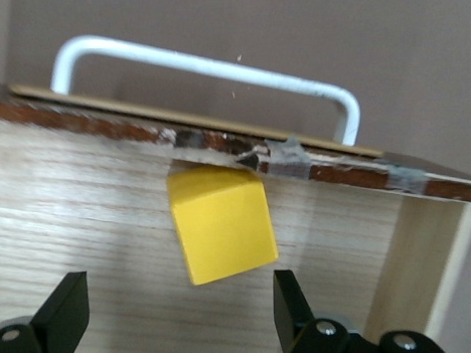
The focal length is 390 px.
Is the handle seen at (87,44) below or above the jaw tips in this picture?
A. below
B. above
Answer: B
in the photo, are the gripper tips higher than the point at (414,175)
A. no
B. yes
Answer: A
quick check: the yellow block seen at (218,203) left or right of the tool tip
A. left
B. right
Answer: B
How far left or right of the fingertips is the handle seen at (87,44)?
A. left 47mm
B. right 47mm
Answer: A
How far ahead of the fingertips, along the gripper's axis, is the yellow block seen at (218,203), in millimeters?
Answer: 26mm
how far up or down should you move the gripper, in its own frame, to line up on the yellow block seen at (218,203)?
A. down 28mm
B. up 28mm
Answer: B
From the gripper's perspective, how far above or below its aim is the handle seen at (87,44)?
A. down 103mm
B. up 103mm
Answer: B
